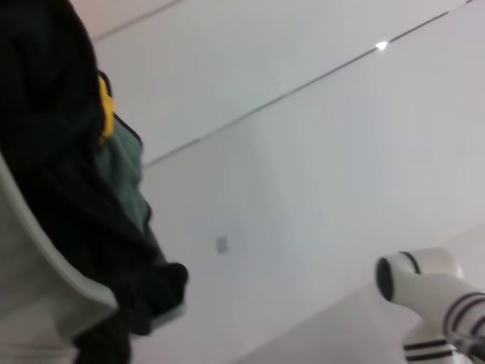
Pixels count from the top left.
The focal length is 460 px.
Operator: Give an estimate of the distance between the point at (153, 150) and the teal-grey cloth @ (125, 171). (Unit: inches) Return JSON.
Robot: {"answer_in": 14.1}
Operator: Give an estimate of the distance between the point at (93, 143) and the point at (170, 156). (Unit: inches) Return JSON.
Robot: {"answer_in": 20.7}
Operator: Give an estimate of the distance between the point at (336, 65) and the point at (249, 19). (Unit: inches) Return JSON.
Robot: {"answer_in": 6.9}
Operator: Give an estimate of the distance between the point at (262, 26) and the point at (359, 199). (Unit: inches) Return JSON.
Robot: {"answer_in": 13.8}
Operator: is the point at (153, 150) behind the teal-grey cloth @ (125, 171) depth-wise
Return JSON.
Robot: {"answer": true}
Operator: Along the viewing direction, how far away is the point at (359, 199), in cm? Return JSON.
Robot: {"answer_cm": 83.9}
